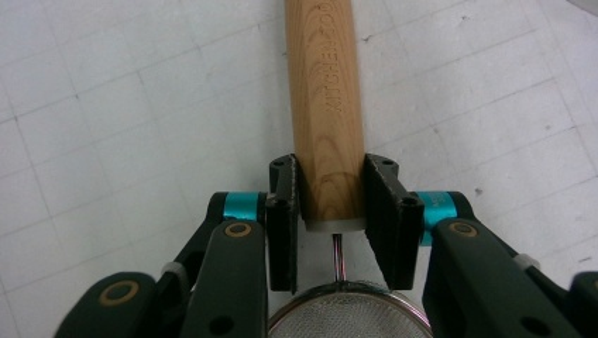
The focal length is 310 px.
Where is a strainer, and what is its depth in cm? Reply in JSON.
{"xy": [346, 309], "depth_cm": 8.9}
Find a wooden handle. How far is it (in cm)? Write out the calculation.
Position in the image: (320, 33)
Endpoints: (293, 117), (359, 112)
Span in the image = √((359 - 293)² + (117 - 112)²) = 66 px
Actual span ≈ 1.9 cm
Depth = focal length · actual span / span in the image = 310 · 1.9 / 66 = 8.9 cm
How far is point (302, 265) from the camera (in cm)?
10.7
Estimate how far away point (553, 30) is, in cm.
11.3
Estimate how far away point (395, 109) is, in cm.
11.1
